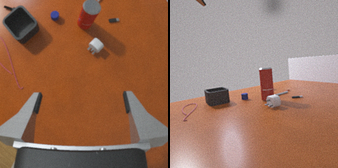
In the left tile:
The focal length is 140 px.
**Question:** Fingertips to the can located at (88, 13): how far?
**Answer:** ~291 millimetres

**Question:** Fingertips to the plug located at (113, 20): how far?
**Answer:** ~446 millimetres

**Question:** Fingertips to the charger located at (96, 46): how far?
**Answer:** ~340 millimetres

